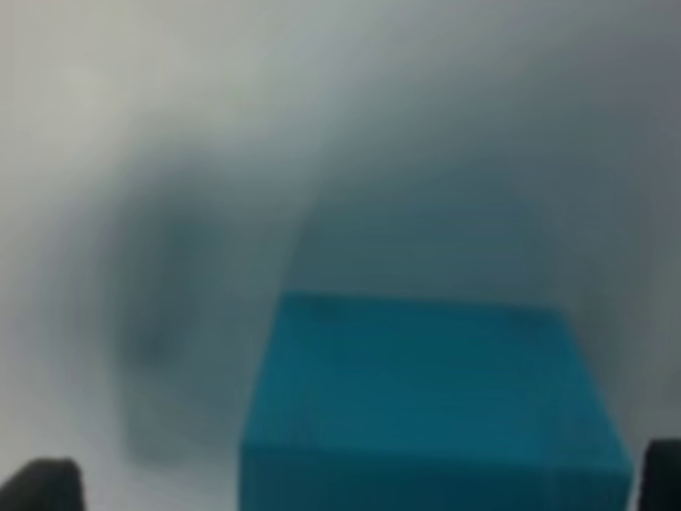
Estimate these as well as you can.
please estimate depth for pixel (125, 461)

roughly 0.125 m

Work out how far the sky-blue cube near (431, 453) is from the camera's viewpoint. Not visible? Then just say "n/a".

roughly 0.096 m

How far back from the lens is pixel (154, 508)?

roughly 0.128 m

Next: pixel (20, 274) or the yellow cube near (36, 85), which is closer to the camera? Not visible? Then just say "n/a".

n/a

